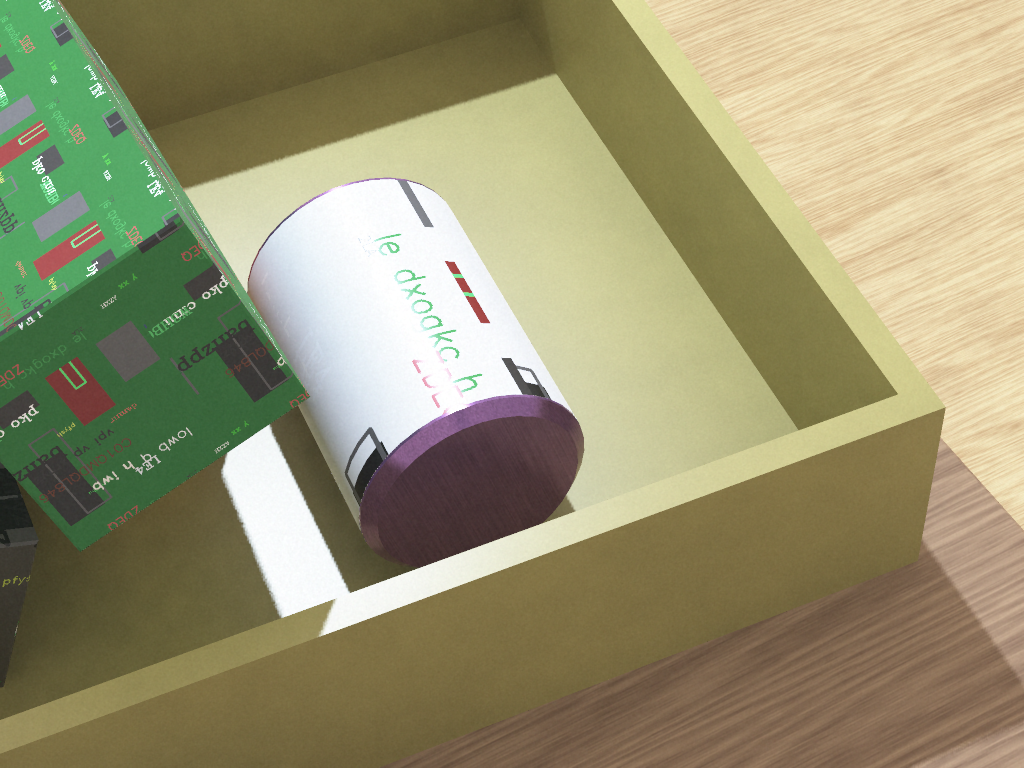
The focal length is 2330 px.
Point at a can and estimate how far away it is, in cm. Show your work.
Pixel: (414, 372)
Endpoints: (306, 420), (514, 317)
Apparent span = √((514 − 306)² + (420 − 317)²) = 232 px
True span ≈ 7.2 cm
Depth = focal length × true span / apparent span = 2330 × 7.2 / 232 = 72.3 cm
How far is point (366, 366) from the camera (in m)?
0.701
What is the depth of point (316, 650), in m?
0.636
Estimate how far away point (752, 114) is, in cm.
195.6
